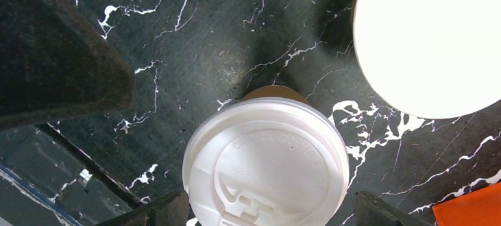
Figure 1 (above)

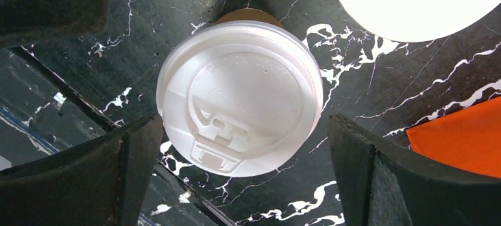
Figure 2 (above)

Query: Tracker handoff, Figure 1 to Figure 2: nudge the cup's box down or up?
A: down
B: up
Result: B
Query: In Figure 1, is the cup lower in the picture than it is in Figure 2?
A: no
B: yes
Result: B
